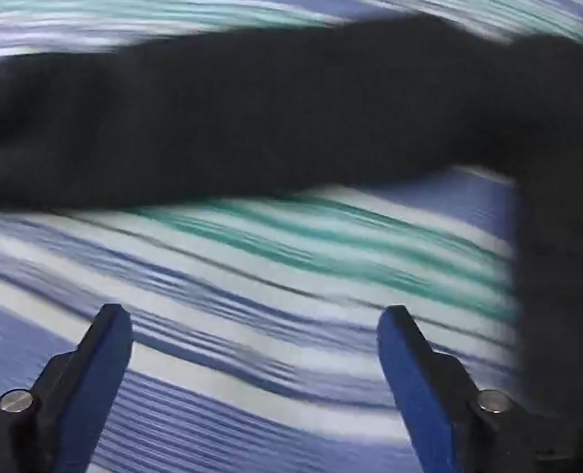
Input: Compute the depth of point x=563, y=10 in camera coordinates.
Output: About 0.542 meters.
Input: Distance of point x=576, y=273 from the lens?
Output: About 0.239 meters.
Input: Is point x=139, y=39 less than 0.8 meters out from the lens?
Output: Yes.
